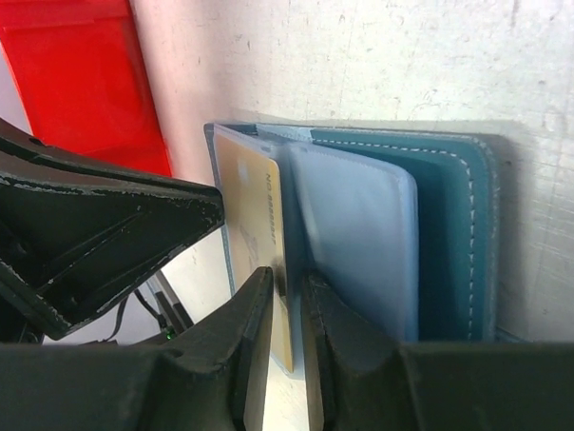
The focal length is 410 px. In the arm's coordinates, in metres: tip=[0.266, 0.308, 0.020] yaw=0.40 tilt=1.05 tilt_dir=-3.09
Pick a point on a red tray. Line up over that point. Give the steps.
Red tray: at (75, 76)
Where the gripper would land: (285, 278)
Error right in the image ≈ -0.199 m
Error up in the image ≈ 0.036 m
Image right, in the arm's axes = (cos(yaw), sin(yaw)) = (cos(0.40), sin(0.40)) = (0.921, 0.389)
Image up, in the arm's axes = (-sin(yaw), cos(yaw)) = (-0.389, 0.921)
Move = error right * image right + error up * image up = -0.199 * (0.921, 0.389) + 0.036 * (-0.389, 0.921) = (-0.197, -0.044) m
Target = tip + move = (0.266, 0.308) + (-0.197, -0.044) = (0.069, 0.264) m
Distance to move = sqrt((-0.197)^2 + (-0.044)^2) = 0.202 m
Lined up before the move (within 0.02 m)? 0.202 >= 0.02, so no
